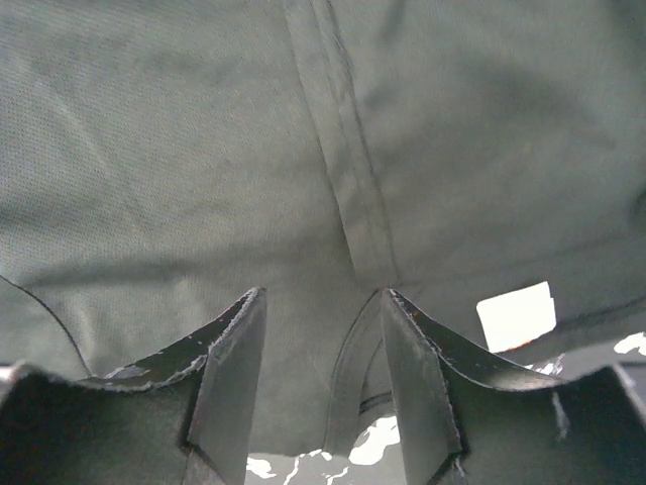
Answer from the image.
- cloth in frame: 1
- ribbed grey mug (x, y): not in frame
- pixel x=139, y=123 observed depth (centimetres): 16
